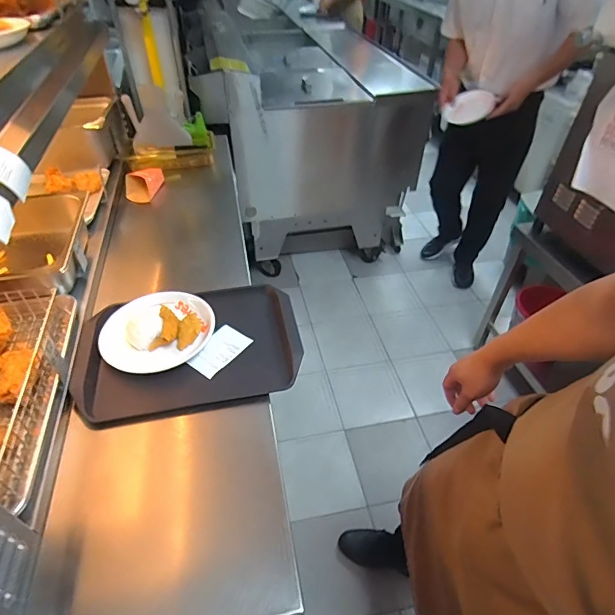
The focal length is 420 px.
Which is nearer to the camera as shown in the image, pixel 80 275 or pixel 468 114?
pixel 80 275

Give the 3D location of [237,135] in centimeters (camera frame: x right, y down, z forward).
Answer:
(-29.5, -72.4, 178.1)

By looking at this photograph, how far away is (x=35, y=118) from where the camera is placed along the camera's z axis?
131.7cm

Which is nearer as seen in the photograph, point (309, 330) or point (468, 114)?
point (468, 114)

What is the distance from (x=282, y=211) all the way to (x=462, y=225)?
1.105m

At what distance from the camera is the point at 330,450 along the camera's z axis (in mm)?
1554

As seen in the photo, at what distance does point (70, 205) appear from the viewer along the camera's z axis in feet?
3.350

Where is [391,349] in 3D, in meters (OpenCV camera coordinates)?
(0.391, 0.198, 1.967)

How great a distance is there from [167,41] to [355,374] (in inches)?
56.26

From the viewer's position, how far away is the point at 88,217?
109.7cm

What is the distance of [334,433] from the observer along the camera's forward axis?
5.285 feet

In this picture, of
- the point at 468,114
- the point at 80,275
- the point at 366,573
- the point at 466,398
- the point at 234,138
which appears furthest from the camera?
the point at 234,138

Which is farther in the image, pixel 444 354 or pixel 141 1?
pixel 444 354

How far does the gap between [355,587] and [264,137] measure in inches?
66.40

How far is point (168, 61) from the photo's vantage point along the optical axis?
1.462 meters

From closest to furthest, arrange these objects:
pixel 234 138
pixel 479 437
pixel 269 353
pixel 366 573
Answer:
1. pixel 479 437
2. pixel 269 353
3. pixel 366 573
4. pixel 234 138

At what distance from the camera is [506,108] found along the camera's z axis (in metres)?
1.594

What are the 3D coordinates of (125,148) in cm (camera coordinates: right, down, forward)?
(-64.4, -56.1, 148.2)

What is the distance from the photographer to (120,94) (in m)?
1.434

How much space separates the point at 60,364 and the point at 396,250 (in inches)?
82.94

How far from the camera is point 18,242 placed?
1013 mm

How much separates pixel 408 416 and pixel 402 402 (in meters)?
0.068

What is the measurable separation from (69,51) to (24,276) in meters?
0.951
